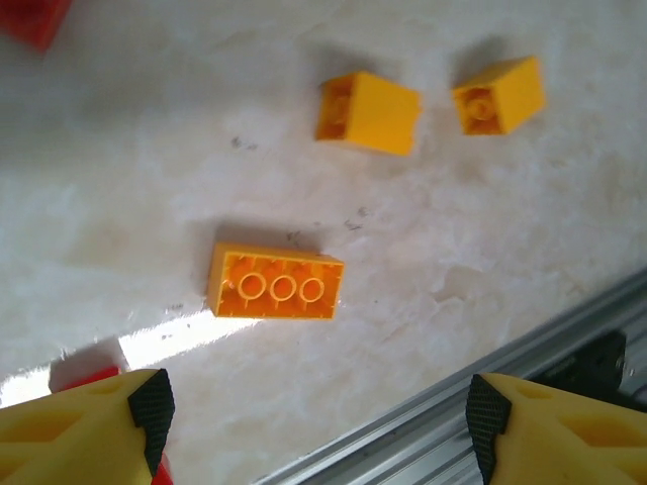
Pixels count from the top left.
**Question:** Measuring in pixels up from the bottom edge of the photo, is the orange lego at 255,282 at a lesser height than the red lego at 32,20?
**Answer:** yes

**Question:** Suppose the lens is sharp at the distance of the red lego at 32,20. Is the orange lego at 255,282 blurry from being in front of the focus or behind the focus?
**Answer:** behind the focus

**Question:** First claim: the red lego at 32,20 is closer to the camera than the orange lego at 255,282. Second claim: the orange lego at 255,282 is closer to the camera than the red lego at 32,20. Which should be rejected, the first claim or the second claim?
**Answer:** the second claim

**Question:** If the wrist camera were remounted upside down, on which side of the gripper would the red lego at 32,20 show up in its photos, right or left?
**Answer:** right

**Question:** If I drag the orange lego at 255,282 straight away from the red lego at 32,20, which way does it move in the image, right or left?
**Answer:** right

